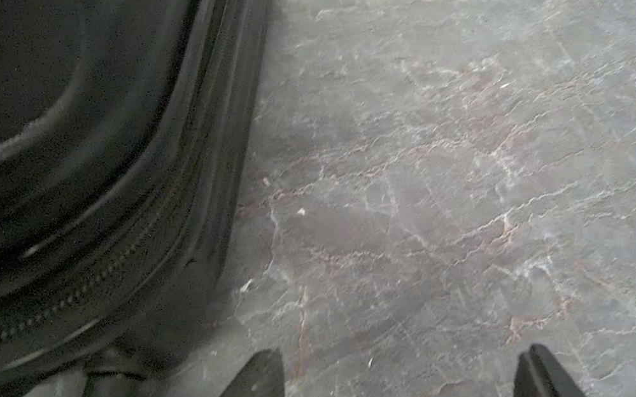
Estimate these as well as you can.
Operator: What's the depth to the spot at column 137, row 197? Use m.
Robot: 0.141m
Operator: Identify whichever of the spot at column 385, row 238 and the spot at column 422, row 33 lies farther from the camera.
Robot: the spot at column 422, row 33
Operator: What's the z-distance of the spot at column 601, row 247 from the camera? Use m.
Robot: 0.236m
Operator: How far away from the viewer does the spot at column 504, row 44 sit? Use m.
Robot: 0.330m
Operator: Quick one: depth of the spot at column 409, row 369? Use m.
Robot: 0.215m
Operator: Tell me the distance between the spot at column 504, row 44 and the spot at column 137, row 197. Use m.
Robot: 0.306m
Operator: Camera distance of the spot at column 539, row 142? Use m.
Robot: 0.277m
